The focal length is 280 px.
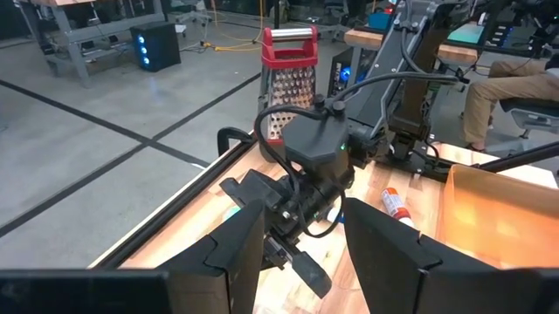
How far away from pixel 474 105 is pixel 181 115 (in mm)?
2437

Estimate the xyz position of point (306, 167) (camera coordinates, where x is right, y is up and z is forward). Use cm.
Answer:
(2.6, -0.8, 29.3)

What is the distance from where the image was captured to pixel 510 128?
2190 millimetres

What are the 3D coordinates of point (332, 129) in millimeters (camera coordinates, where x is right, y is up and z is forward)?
(51, 30, 283)

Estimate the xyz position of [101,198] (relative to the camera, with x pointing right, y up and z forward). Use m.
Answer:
(-1.151, -0.247, 1.796)

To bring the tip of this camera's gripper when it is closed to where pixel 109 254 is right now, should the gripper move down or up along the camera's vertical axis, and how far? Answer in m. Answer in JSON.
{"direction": "down", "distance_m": 0.145}

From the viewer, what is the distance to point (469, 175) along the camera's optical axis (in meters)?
0.62

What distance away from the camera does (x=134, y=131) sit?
2.46 meters

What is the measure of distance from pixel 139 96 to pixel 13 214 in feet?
5.59

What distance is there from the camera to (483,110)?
1.94 m

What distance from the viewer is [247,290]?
0.08 meters

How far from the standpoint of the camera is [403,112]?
621 mm

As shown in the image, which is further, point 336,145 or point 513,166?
point 513,166

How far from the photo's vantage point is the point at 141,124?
101.01 inches

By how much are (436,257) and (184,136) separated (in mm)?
2526

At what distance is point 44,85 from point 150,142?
1.96 meters

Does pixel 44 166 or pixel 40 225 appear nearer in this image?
pixel 40 225

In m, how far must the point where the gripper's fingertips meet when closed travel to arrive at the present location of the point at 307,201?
0.21

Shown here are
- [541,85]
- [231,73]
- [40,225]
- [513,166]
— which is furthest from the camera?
[231,73]

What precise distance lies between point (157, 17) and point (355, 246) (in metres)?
4.29

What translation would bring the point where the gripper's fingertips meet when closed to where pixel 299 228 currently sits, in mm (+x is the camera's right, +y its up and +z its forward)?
(10, -61, 218)

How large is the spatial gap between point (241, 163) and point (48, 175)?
197.2cm

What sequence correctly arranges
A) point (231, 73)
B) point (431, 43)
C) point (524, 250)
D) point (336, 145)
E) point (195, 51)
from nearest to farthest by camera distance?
1. point (336, 145)
2. point (431, 43)
3. point (524, 250)
4. point (231, 73)
5. point (195, 51)

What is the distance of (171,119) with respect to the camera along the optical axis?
8.670 feet

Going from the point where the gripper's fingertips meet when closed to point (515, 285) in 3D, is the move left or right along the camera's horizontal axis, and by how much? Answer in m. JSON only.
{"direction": "right", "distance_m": 0.022}

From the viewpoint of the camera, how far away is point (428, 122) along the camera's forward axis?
25.72 inches

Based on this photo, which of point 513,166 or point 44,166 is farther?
point 44,166
